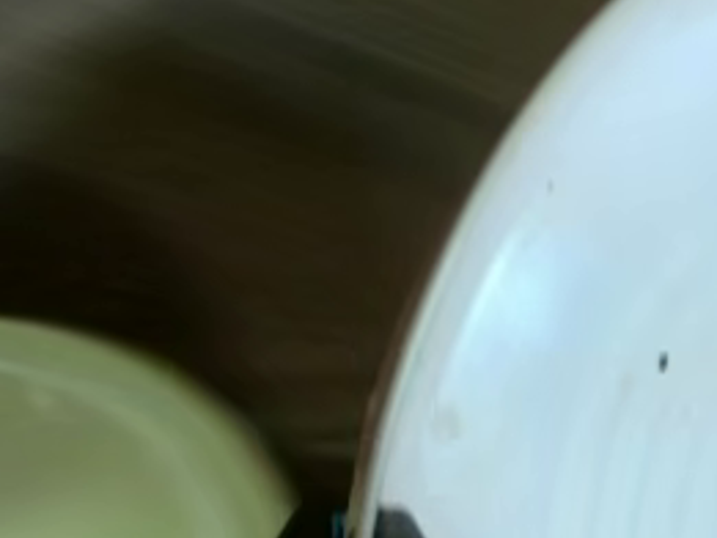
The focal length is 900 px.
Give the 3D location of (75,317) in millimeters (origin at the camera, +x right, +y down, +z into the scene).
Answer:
(-75, 13, 235)

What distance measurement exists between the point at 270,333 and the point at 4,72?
0.335 ft

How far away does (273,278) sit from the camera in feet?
0.862

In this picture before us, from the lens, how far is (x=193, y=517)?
0.234 m

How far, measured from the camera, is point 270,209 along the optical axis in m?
0.260

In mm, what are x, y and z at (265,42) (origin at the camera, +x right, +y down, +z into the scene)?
(-27, -65, 255)

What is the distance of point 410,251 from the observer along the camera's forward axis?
0.935 feet

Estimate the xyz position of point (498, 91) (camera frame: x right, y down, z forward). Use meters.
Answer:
(0.047, -0.059, 0.297)

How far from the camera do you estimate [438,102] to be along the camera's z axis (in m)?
0.286

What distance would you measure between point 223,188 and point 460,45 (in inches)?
3.70

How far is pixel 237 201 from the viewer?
0.255 meters

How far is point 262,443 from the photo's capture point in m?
0.265

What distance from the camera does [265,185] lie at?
25.9cm

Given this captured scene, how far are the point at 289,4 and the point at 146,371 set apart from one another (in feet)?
0.369

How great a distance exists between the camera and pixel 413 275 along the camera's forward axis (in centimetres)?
28.6
